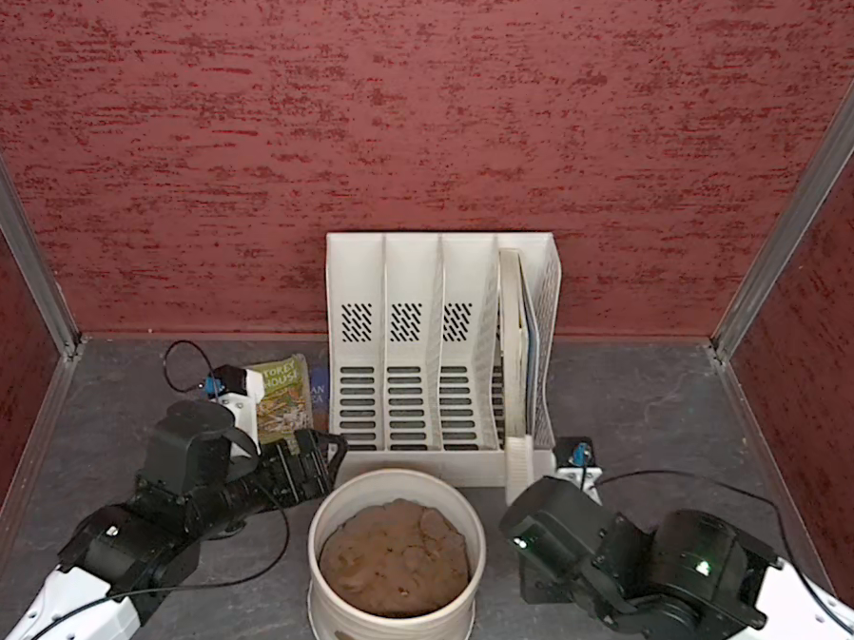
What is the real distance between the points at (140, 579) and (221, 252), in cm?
73.4
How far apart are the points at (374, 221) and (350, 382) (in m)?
0.270
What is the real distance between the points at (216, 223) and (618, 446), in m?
0.732
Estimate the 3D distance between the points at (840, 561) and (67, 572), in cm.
102.1
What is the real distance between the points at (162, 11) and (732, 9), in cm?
69.7
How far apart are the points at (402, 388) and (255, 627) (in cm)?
46.3
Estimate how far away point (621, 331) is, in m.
1.268
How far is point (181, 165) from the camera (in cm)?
100.9
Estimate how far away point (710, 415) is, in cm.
114.7
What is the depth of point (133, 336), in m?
1.254
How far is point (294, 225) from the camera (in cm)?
109.1
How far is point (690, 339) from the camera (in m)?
1.263
